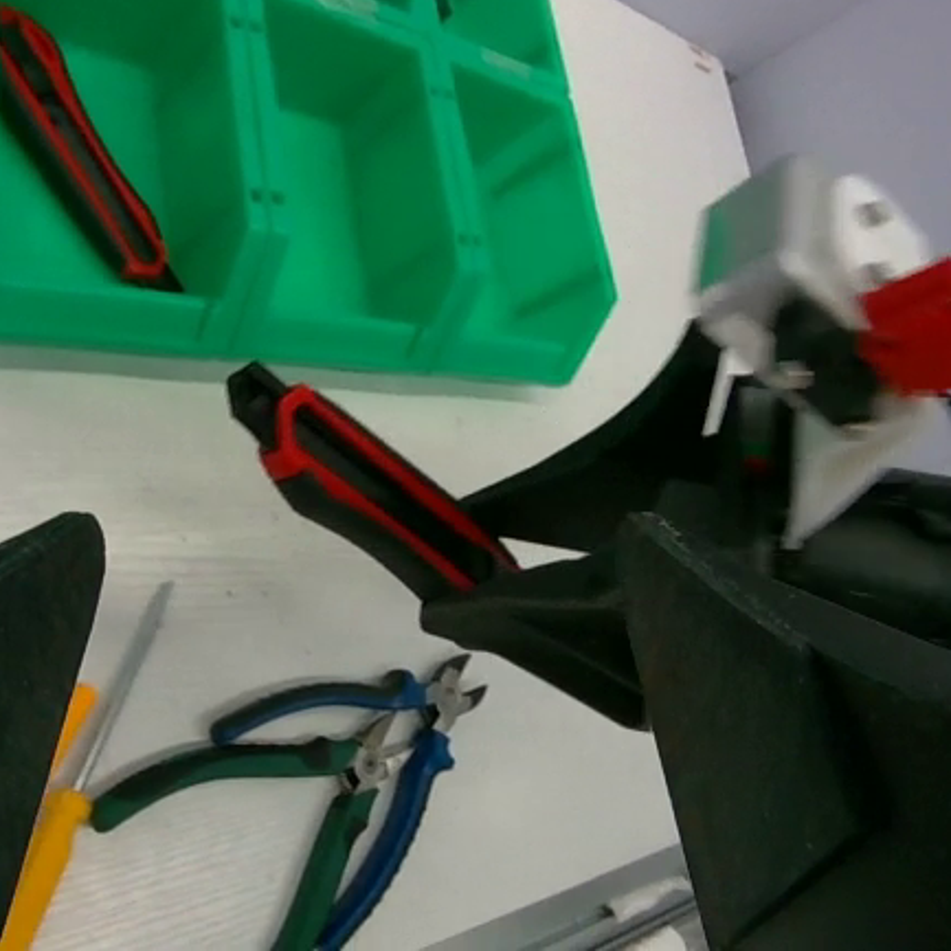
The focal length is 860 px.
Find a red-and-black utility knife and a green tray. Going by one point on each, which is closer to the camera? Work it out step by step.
Red-and-black utility knife: pixel (40, 104), depth ~ 37.9 cm
Green tray: pixel (356, 165), depth ~ 50.2 cm
Depths: 37.9 < 50.2
Closer: red-and-black utility knife
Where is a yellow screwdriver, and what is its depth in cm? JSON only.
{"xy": [64, 807], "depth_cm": 31.9}
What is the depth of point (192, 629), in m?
0.378
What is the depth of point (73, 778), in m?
0.332
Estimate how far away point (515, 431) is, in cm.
53.7
